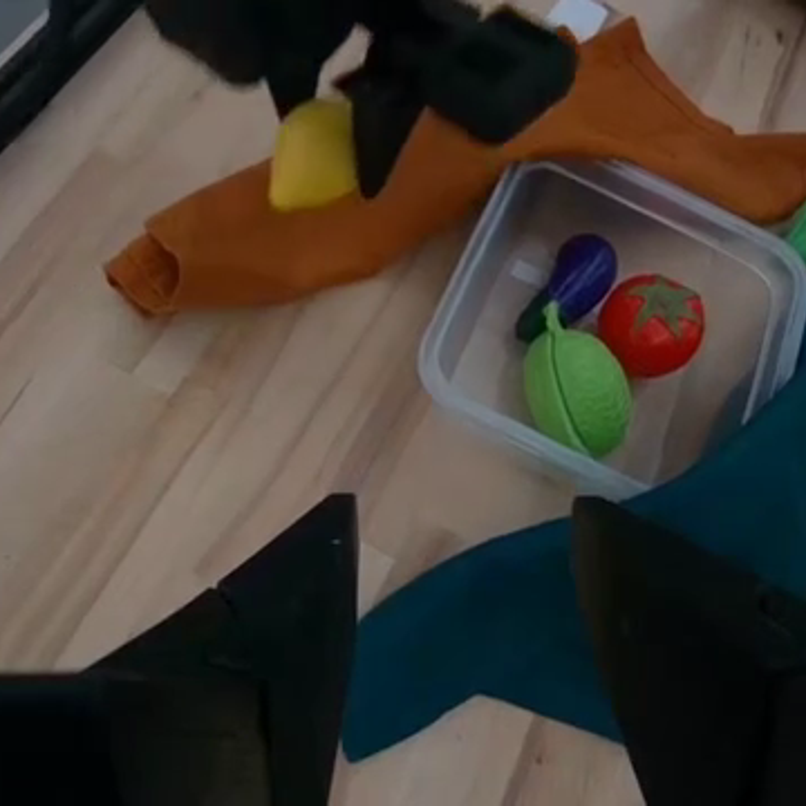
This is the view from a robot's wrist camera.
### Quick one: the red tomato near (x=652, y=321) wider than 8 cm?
No.

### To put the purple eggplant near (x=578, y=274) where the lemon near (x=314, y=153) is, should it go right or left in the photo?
Left.

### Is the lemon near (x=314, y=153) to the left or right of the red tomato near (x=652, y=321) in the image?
Left.

